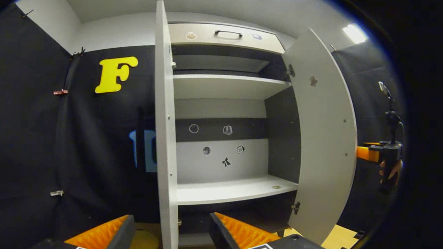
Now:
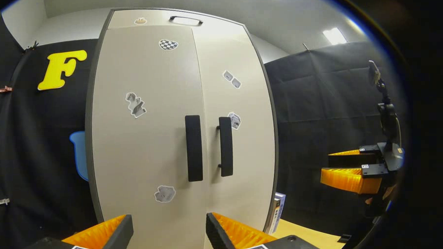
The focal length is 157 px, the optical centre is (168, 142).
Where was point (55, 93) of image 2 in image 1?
[112, 96]
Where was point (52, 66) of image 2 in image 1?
[106, 71]
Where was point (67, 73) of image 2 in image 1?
[122, 78]
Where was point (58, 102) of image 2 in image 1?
[115, 103]
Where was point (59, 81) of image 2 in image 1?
[115, 85]
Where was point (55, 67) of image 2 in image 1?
[109, 72]
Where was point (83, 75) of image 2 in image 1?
[138, 80]
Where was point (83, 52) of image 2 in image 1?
[134, 59]
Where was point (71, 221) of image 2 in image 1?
[122, 211]
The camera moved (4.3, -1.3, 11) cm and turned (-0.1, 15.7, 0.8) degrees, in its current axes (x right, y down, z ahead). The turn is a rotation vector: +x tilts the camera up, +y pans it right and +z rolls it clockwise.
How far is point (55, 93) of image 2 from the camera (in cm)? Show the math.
Match in image 1: (112, 96)
Lens distortion: too large to triangulate
Depth: about 68.1 cm
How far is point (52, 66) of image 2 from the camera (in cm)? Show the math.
Match in image 1: (106, 71)
Lens distortion: too large to triangulate
Depth: about 66.2 cm
